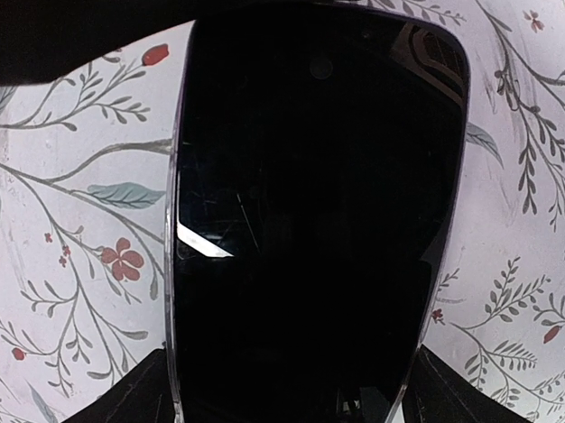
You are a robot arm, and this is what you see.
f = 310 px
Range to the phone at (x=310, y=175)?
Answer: 3.1 inches
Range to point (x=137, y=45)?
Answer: 3.2 inches
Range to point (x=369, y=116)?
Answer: 3.0 inches
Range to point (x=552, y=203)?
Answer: 3.4 inches
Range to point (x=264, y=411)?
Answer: 3.7 inches
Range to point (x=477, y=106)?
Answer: 3.2 inches
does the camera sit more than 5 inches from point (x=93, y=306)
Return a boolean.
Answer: False
